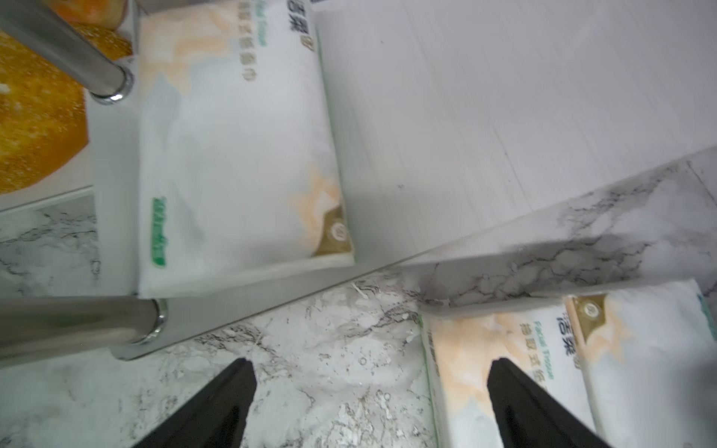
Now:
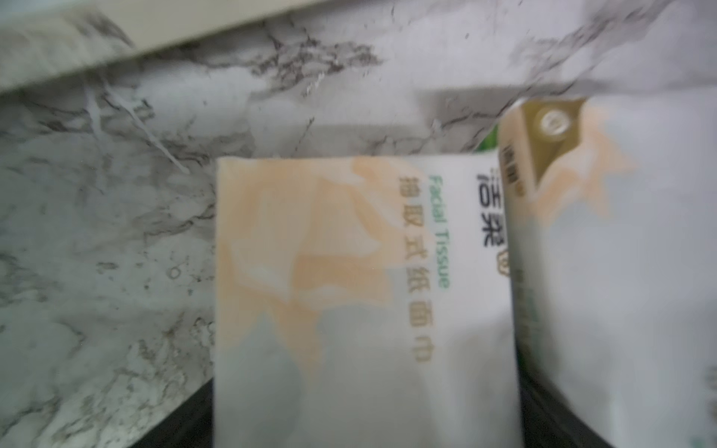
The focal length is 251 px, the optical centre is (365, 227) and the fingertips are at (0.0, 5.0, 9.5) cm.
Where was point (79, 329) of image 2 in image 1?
[311, 395]
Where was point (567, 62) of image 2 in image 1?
[595, 223]
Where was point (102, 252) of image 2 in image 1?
[321, 347]
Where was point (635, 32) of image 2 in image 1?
[639, 201]
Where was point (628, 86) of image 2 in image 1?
[636, 239]
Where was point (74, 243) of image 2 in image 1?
[305, 342]
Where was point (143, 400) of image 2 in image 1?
[349, 441]
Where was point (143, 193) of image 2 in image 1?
[342, 310]
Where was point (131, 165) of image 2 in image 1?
[335, 294]
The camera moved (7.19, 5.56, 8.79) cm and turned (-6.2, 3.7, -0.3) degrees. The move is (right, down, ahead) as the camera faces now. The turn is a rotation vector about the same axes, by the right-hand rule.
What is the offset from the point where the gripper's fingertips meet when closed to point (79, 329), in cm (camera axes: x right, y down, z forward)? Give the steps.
In image 1: (311, 395)
Lens distortion: small
Without the rotation = (311, 395) rotated by (6.2, -3.7, 0.3) degrees = (297, 360)
Disparity in x = 297 - 79 = 218 px
Pixels from centre = 297 - 365 = -68 px
Depth = (focal length * move right - pixels from centre * move ahead) / disparity = (251 * 7.19 - (-68) * 8.79) / 218 = (1804.69 - (-597.72)) / 218 = 2402.41 / 218 = 11.0 cm
Right of the camera: about -12.6 cm
Down from the camera: about 4.2 cm
From the fingertips = (right, down, depth) - fingertips = (-12.6, 4.2, 11.0) - (0.0, 5.0, 9.5) = (-12.6, -0.8, 1.5) cm
Between the fingers? no
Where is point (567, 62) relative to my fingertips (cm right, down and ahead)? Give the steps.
In image 1: (595, 223)
Lens distortion: small
Without the rotation = (595, 223) rotated by (6.2, -3.7, 0.3) degrees = (568, 198)
Disparity in y = 198 - 62 = 136 px
Pixels from centre = 198 - 227 = -29 px
Depth = (focal length * move down - pixels from centre * move ahead) / disparity = (251 * 5.56 - (-29) * 8.79) / 136 = (1395.56 - (-254.91)) / 136 = 1650.47 / 136 = 12.1 cm
Right of the camera: about 9.7 cm
Down from the camera: about -7.5 cm
From the fingertips = (right, down, depth) - fingertips = (9.7, -7.5, 12.1) - (0.0, 5.0, 9.5) = (9.7, -12.5, 2.6) cm
Between the fingers? no
